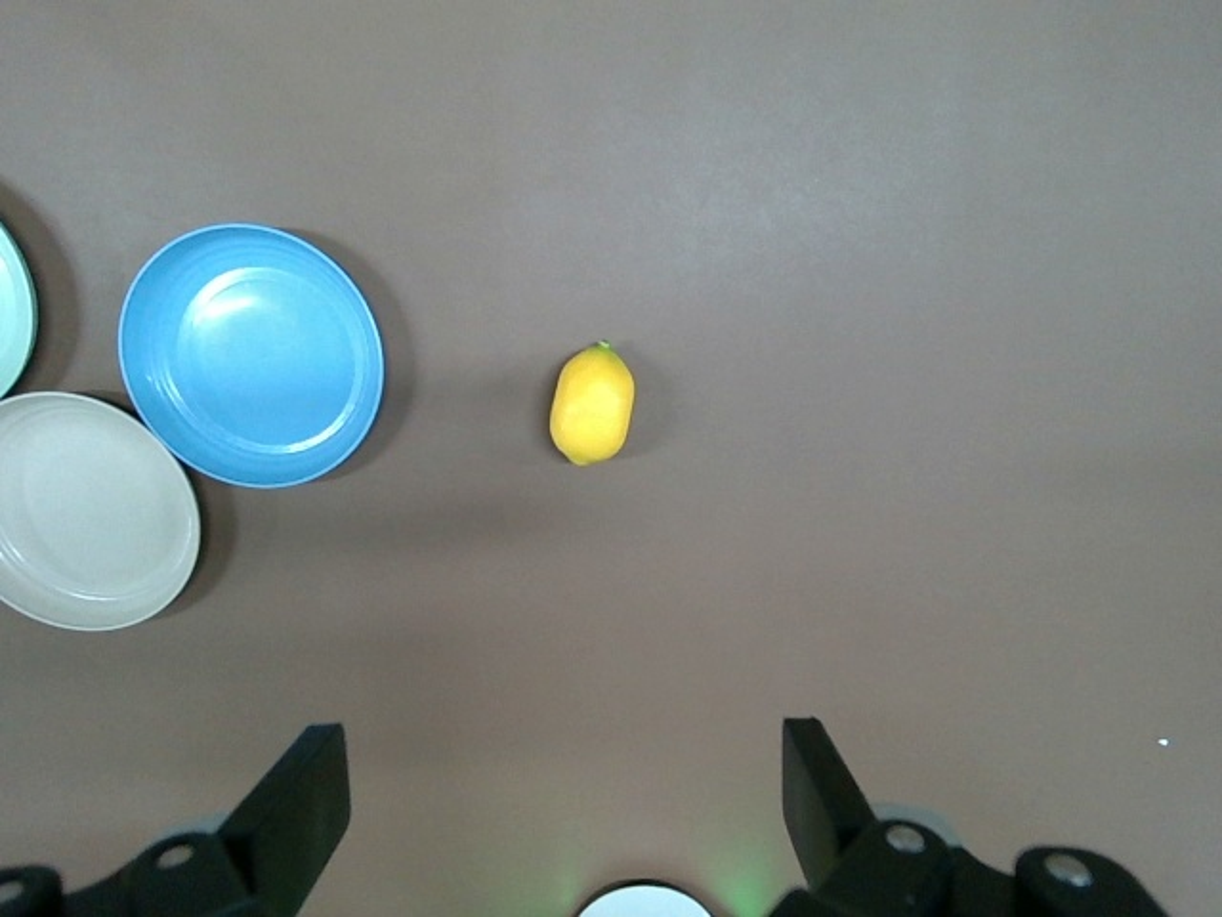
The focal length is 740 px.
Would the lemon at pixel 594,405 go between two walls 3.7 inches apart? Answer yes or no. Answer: yes
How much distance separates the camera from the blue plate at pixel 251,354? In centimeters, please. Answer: 56.3 centimeters
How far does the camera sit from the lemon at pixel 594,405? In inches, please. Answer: 19.9 inches
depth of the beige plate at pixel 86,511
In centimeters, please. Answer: 58.9 centimeters
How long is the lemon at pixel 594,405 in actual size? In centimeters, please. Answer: 9.1 centimeters
